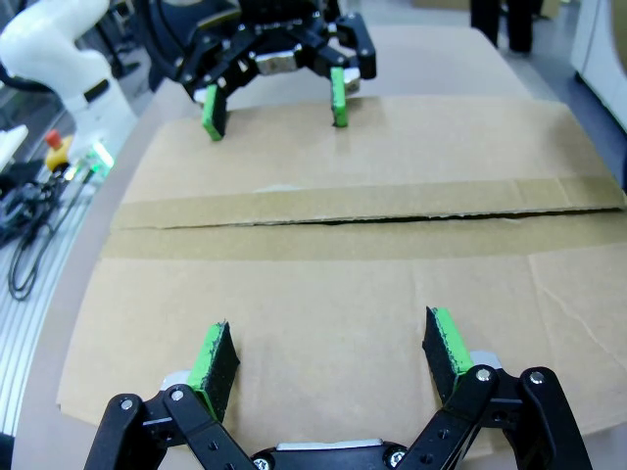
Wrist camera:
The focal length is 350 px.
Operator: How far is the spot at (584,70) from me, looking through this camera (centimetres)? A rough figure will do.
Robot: approximately 190 centimetres
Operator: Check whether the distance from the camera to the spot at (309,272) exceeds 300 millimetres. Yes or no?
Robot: no
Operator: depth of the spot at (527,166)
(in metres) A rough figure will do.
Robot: approximately 0.19 metres
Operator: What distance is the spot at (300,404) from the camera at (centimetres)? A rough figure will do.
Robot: approximately 14 centimetres
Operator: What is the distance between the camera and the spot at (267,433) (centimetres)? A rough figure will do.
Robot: approximately 13 centimetres
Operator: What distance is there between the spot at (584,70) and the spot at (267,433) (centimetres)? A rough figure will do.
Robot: approximately 305 centimetres
